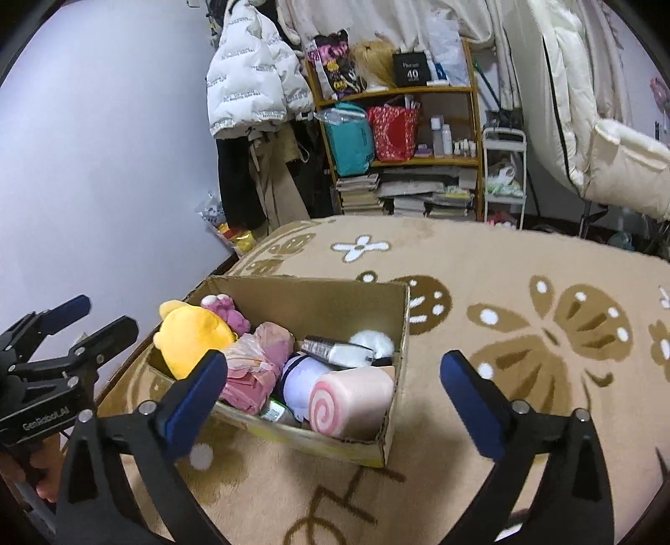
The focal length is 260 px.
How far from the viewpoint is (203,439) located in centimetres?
23.7

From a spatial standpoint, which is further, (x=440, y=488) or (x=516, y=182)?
(x=516, y=182)

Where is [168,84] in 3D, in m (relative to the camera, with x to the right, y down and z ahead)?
(-0.811, -0.947, 0.797)

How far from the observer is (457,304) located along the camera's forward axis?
0.33 metres

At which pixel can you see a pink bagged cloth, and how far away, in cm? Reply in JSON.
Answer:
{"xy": [256, 365], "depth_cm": 22.3}

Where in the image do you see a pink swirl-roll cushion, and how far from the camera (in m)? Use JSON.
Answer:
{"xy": [352, 400], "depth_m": 0.169}

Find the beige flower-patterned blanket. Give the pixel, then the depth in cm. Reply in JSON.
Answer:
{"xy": [524, 294], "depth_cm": 30.9}

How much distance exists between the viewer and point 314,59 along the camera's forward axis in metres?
0.80

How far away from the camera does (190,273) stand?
117.7cm

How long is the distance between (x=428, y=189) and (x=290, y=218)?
2.212 ft

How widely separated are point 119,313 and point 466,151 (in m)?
1.69

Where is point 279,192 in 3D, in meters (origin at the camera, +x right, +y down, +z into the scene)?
(-0.260, -0.405, 1.163)

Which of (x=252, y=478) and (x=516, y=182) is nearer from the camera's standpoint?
(x=252, y=478)

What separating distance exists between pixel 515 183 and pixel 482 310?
91.4 centimetres

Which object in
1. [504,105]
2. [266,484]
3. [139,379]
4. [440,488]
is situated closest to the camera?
[440,488]

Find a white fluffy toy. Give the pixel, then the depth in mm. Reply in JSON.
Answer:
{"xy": [373, 338], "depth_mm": 261}

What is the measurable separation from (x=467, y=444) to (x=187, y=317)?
301mm

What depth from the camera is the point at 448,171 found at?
3.356ft

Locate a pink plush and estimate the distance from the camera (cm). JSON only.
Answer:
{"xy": [224, 310], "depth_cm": 27.9}

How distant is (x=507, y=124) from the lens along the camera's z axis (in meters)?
0.70

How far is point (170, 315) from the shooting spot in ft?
0.73

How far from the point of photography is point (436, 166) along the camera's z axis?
1021mm

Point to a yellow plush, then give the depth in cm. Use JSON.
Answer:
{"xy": [195, 338], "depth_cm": 21.7}
